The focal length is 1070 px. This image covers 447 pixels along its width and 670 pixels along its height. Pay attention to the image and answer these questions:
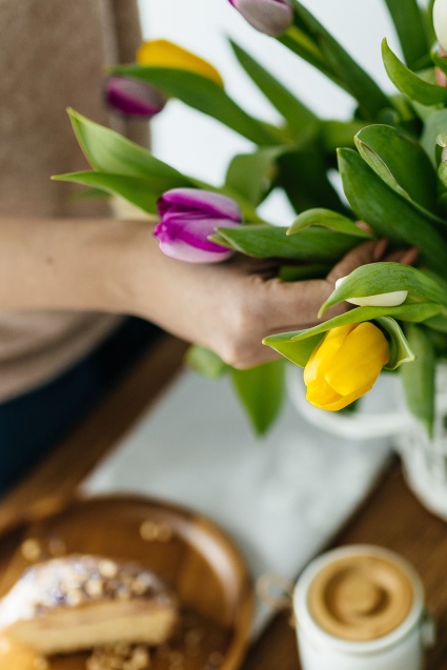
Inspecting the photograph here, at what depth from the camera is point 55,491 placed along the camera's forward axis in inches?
40.3

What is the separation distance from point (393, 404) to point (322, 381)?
0.47m

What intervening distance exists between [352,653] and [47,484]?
40 cm

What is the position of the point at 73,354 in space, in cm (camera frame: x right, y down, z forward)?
(-15, 2, 107)

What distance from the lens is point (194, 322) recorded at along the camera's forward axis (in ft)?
2.37

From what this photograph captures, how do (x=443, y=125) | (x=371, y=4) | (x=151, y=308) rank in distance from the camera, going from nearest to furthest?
(x=443, y=125) < (x=151, y=308) < (x=371, y=4)

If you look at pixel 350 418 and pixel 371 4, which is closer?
pixel 350 418

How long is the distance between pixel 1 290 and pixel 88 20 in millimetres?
269

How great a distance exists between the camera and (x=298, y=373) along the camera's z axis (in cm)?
104

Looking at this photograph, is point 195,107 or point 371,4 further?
point 371,4

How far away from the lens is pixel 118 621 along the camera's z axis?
0.84 m

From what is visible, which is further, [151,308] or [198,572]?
[198,572]

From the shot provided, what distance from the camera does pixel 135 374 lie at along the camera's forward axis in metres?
1.13

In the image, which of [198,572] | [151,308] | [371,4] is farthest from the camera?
[371,4]

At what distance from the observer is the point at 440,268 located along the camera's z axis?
2.25 ft

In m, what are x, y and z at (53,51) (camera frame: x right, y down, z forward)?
(-0.14, -0.24, 0.93)

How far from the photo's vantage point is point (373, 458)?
0.98 m

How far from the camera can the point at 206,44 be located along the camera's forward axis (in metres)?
1.50

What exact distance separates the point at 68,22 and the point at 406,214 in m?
0.42

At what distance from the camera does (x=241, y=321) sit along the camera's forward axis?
0.68 metres

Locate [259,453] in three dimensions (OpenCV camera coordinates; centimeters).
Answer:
(3, 11, 102)

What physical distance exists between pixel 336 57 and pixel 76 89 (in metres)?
0.32

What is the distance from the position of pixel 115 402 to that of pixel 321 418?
241 mm
